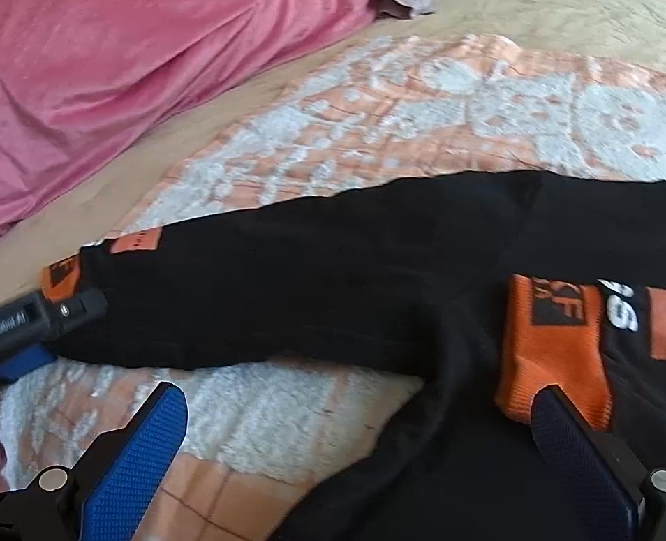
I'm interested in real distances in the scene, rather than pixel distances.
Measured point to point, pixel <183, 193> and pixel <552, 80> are 40.8cm apart.
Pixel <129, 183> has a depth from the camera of 41.4cm.
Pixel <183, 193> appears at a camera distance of 36.1cm.
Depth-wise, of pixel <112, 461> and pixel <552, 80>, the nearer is pixel <112, 461>.
